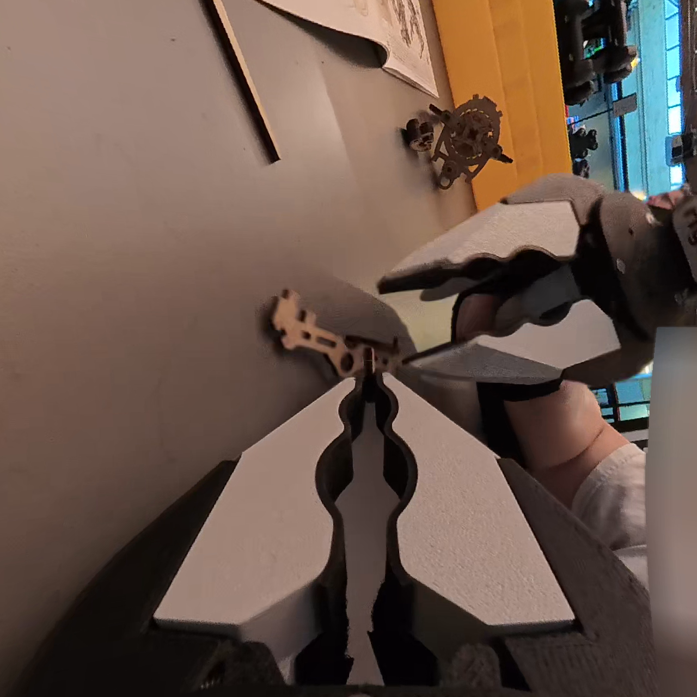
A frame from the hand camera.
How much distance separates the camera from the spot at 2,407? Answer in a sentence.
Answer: Seen from the camera, the spot at 2,407 lies at a depth of 7.9cm.
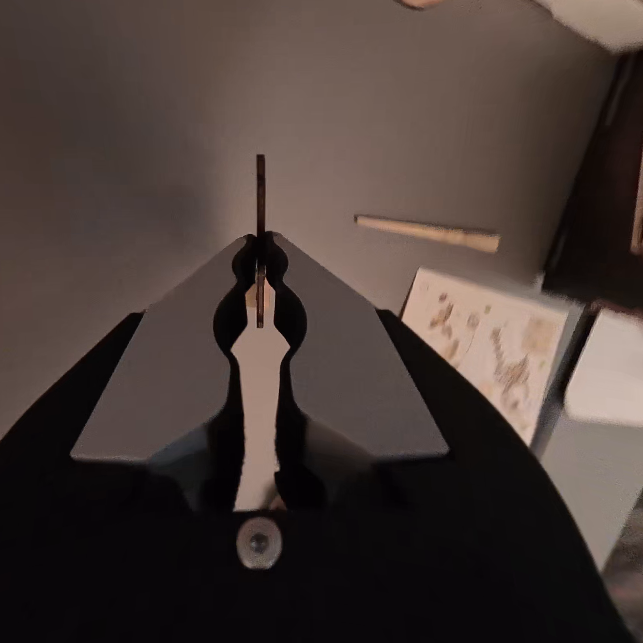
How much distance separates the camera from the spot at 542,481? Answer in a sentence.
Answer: Seen from the camera, the spot at 542,481 lies at a depth of 7.0cm.
